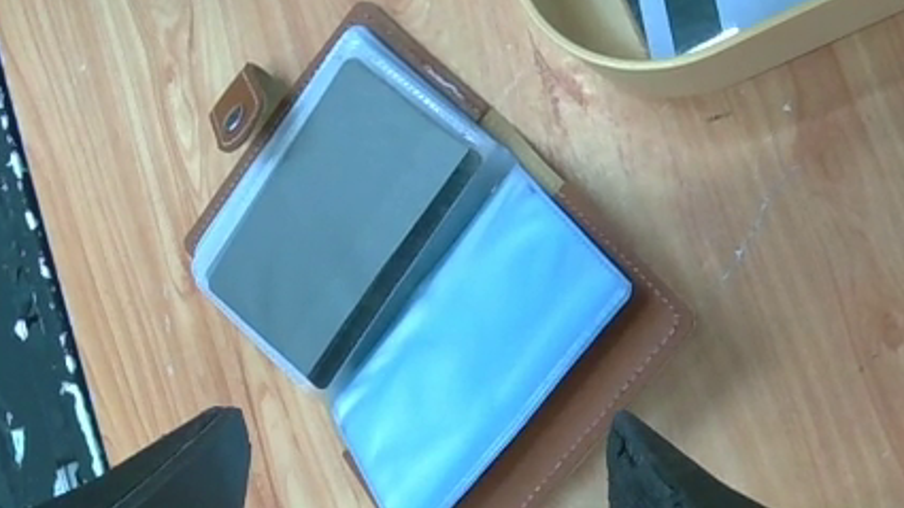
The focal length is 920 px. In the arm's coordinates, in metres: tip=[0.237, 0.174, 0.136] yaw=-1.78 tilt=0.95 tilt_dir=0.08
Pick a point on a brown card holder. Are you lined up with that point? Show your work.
Brown card holder: at (564, 432)
Where the gripper would land if it went straight down: (555, 399)
Error right in the picture ≈ 0.002 m
Error up in the picture ≈ -0.009 m
Picture right, in the arm's axes = (cos(yaw), sin(yaw)) = (cos(-1.78), sin(-1.78)) = (-0.208, -0.978)
Picture up, in the arm's axes = (-sin(yaw), cos(yaw)) = (0.978, -0.208)
Move = error right × picture right + error up × picture up = 0.002 × (-0.208, -0.978) + (-0.009) × (0.978, -0.208) = (-0.009, 0.000) m
Target = tip + move = (0.237, 0.174) + (-0.009, 0.000) = (0.228, 0.174) m
Distance to move = √((-0.009)² + 0.000²) = 0.009 m
Lined up (within 0.02 m)? 0.009 < 0.02, so yes
